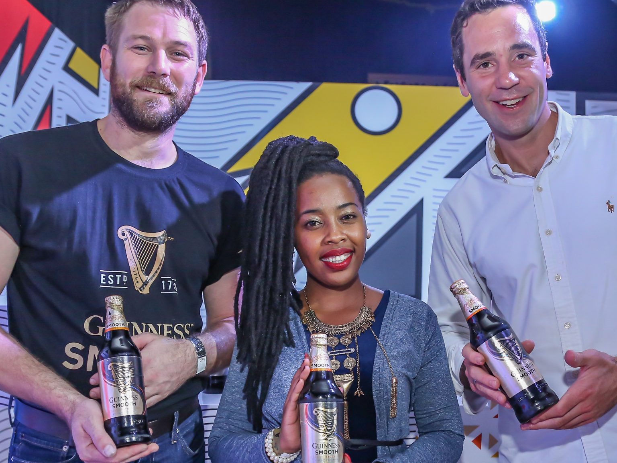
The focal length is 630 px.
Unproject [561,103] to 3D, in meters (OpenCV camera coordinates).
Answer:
(2.08, -1.04, 5.21)

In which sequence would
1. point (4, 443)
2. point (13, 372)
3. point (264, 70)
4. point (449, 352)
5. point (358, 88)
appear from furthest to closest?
point (264, 70) → point (358, 88) → point (4, 443) → point (449, 352) → point (13, 372)

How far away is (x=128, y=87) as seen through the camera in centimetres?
151

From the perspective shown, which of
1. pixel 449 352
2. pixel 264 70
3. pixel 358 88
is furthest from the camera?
pixel 264 70

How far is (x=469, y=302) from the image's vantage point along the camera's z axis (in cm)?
134

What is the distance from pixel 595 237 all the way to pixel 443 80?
4.98 metres

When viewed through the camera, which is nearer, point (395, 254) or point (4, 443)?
point (4, 443)

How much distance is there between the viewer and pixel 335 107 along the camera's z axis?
518cm

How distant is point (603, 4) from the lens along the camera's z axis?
631 centimetres

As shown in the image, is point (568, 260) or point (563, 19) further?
point (563, 19)

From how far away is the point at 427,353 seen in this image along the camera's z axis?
1408 millimetres

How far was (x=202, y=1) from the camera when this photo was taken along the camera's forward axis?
6.01 metres

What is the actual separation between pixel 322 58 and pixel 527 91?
4816 millimetres

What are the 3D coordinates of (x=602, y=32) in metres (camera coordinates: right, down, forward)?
(2.89, -1.95, 6.30)

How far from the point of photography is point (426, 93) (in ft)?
17.1

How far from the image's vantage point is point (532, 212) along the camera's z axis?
147 centimetres

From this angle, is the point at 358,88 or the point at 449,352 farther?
the point at 358,88

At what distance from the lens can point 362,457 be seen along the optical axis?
4.28ft

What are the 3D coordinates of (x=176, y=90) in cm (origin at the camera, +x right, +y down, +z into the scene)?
(-31, -33, 153)

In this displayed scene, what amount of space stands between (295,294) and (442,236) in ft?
1.41

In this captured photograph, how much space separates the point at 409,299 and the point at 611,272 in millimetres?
451

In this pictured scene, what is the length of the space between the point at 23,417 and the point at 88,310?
272mm

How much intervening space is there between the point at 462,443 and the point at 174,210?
2.79ft
